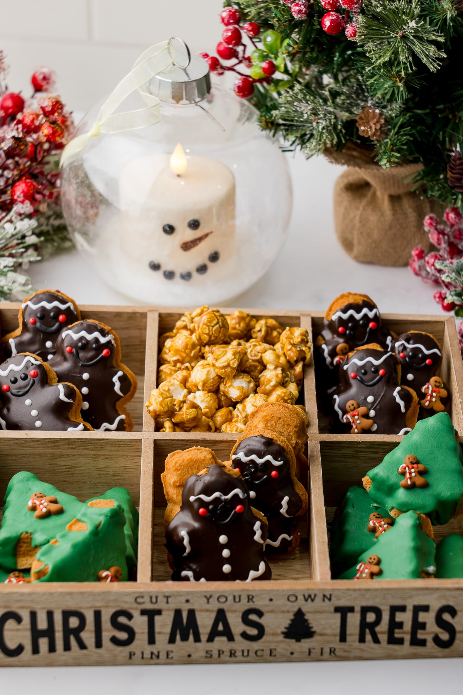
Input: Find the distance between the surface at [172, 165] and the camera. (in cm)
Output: approximately 71.0 cm
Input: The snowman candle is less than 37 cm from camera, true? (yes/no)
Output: no
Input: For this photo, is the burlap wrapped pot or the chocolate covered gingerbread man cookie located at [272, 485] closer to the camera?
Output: the chocolate covered gingerbread man cookie
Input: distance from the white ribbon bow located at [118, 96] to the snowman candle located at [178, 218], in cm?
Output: approximately 8.2 cm
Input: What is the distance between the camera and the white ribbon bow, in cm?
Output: approximately 70.9 cm
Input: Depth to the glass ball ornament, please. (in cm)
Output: approximately 70.7 cm
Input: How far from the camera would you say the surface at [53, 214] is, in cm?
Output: approximately 82.5 cm
